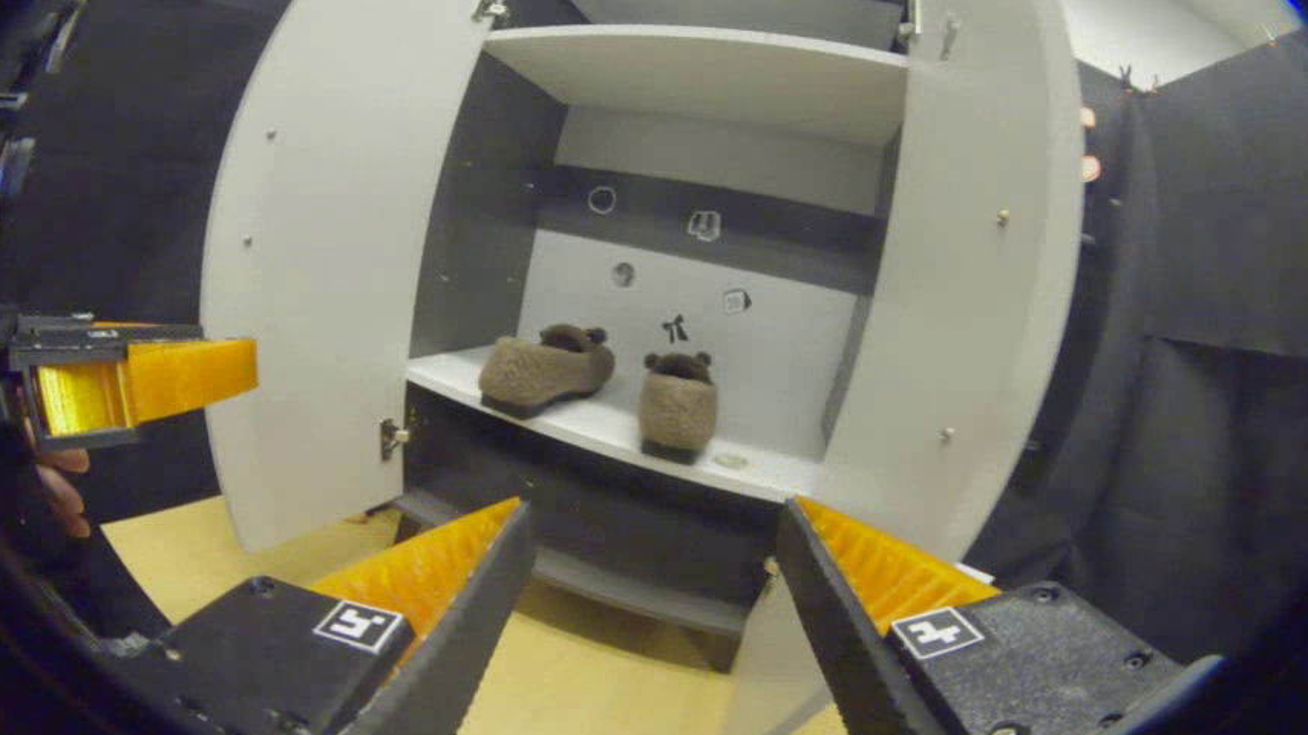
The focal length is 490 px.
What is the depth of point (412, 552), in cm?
10.3
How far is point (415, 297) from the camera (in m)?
0.507
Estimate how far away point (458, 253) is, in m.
0.566
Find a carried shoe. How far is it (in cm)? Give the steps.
Pixel: (677, 391)
Opposite edges: (639, 408), (717, 408)
Apparent size = 717 - 639 = 78 px
Real size ≈ 6.8 cm
Distance = focal length × real size / apparent size = 490 × 6.8 / 78 = 42.7 cm
